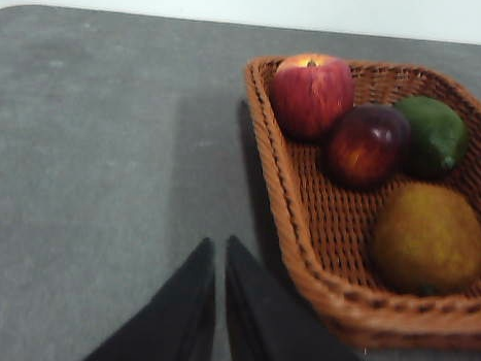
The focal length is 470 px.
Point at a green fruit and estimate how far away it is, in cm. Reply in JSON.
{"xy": [432, 133], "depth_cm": 35.1}
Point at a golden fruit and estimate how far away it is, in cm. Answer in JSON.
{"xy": [428, 236], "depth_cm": 25.3}
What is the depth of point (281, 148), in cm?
30.2
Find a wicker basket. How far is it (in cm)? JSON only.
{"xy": [296, 201], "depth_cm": 25.3}
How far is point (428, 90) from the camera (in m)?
0.439
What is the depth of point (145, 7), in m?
0.709
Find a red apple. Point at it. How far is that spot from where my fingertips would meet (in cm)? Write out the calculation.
Where the fingertips would meet: at (224, 251), depth ~ 12.3 cm
Red apple: at (311, 92), depth ~ 37.1 cm
Forward = object depth - fingertip depth = 37.1 - 12.3 = 24.8 cm
Right of the fingertips ~ 7.1 cm
Down from the fingertips ~ -6.7 cm
Total distance = sqrt(forward**2 + right**2 + down**2) = sqrt(24.8**2 + 7.1**2 + (-6.7)**2) = 26.7 cm
